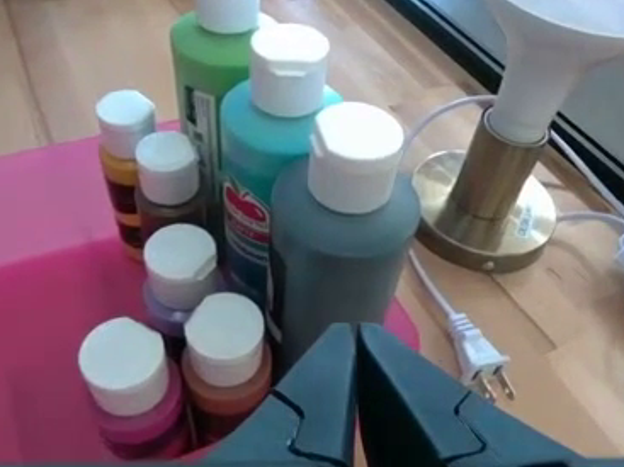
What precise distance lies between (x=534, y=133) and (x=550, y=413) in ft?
0.495

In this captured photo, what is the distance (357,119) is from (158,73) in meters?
0.338

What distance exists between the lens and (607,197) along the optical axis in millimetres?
396

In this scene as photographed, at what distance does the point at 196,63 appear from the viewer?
0.760 ft

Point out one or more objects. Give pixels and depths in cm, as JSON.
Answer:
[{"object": "green bottle", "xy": [218, 50], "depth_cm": 23.0}]

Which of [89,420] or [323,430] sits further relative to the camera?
[89,420]

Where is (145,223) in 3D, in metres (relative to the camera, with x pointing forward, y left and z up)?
(0.261, 0.078, 0.005)

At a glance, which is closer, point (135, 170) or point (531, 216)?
point (135, 170)

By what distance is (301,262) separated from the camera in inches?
6.86

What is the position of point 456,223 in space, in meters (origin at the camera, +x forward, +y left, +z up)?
(0.349, -0.091, 0.006)

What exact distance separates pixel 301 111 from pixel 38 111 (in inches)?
11.69

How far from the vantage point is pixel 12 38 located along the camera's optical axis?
47.4cm

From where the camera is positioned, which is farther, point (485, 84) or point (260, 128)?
point (485, 84)

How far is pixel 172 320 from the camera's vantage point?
21.0cm

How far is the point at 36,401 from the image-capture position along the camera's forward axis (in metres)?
0.265

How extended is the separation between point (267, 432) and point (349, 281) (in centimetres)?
11.6

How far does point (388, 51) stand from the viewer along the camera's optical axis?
1.679 feet

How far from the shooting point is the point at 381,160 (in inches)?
6.16
